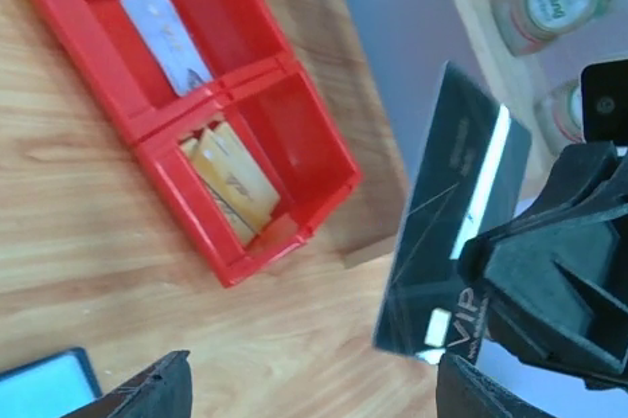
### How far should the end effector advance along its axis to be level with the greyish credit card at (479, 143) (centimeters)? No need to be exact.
7

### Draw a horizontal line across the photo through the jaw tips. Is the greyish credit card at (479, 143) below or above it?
above

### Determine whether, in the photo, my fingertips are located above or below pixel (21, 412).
above

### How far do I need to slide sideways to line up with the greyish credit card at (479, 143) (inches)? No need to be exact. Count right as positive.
2

